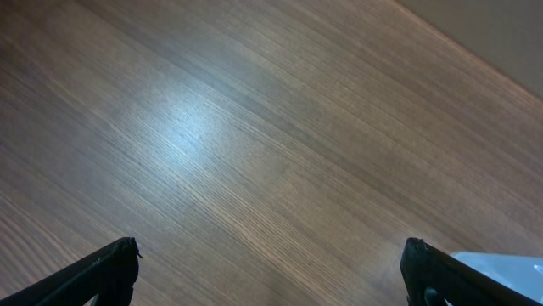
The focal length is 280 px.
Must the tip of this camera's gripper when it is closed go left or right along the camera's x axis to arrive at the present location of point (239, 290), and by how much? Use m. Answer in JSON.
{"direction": "left", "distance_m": 0.034}

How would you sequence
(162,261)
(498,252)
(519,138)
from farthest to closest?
(519,138), (498,252), (162,261)

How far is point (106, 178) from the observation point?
31.6cm

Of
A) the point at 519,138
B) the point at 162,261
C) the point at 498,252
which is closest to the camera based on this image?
the point at 162,261

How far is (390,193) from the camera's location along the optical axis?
0.331m

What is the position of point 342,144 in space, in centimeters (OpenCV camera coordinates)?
(8.7, -1.2, 34.0)

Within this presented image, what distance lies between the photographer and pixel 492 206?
1.099 feet

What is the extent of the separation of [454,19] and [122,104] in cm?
46.0

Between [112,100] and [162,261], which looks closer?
[162,261]

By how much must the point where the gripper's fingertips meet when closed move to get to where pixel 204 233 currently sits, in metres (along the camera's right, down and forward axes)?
(-0.076, 0.056, 0.215)

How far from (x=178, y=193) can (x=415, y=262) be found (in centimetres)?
27.7

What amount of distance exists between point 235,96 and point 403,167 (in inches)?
8.89

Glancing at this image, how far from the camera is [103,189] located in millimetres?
314

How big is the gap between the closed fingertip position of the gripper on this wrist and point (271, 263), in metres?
0.231

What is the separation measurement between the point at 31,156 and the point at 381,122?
0.421 metres

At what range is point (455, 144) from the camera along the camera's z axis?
0.349 metres

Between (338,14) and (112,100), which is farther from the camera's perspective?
(338,14)

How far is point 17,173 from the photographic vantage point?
12.29 inches

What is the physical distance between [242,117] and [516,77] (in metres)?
0.373

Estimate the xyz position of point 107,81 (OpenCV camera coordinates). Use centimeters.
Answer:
(-20.5, -9.0, 34.0)

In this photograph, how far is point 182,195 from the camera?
0.317 metres

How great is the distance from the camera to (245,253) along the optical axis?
30.9cm

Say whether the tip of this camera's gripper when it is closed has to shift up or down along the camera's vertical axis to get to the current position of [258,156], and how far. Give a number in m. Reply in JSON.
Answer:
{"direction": "up", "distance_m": 0.030}

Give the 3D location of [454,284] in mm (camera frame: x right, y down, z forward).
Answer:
(46, 33, 69)

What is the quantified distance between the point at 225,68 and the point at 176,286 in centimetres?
26.2

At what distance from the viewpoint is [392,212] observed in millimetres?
327
